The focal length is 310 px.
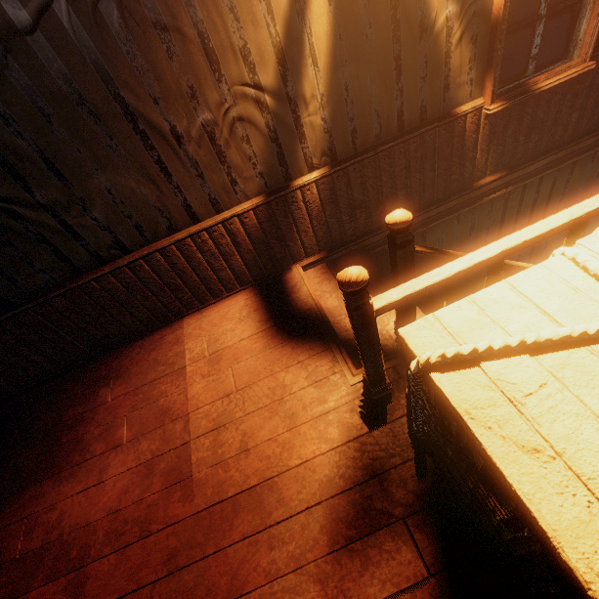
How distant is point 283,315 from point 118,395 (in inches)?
66.5

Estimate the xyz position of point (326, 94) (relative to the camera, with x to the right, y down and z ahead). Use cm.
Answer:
(21, -159, 244)

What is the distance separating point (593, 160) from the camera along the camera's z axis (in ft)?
12.4

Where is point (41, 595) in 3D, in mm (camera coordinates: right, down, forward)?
(-1625, 1867, 1985)

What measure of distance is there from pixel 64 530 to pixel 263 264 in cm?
258

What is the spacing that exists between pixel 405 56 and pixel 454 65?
497 mm

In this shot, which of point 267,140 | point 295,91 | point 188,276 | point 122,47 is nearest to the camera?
point 122,47

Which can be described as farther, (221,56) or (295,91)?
(295,91)

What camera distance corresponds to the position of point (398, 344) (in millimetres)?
2493

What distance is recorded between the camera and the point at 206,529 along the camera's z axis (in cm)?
196

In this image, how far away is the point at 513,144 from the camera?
3.22 m

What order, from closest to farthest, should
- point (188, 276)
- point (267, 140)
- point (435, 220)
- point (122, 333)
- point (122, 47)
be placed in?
point (122, 47) → point (267, 140) → point (188, 276) → point (122, 333) → point (435, 220)

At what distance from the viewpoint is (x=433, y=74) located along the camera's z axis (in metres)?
2.58

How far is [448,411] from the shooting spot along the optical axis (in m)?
1.38

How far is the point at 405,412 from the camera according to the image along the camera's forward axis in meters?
2.06

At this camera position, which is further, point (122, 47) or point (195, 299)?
point (195, 299)

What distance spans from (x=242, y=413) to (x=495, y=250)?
201cm

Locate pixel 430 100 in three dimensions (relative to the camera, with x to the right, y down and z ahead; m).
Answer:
(1.14, -1.73, 2.71)

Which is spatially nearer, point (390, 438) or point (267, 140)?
point (390, 438)

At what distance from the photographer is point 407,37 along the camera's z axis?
2354 millimetres

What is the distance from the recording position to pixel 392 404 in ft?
6.98

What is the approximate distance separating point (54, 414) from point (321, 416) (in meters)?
2.60

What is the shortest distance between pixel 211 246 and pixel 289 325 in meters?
1.04
